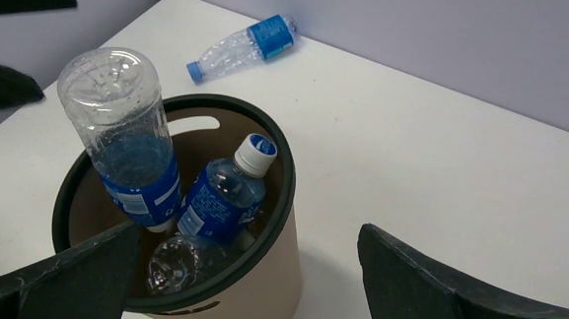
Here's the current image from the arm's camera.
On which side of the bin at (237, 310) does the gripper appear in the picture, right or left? right
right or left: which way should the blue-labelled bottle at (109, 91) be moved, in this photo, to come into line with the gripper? right
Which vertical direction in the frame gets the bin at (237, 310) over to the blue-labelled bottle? up
